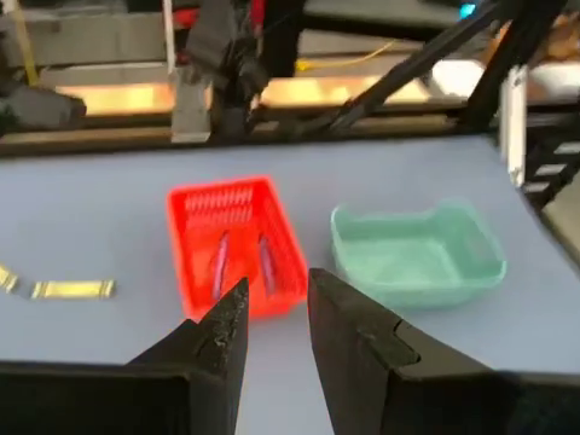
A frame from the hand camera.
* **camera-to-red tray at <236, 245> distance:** 44 cm.
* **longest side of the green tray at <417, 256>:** 16 cm.
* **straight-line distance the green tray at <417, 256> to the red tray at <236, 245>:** 20 cm.
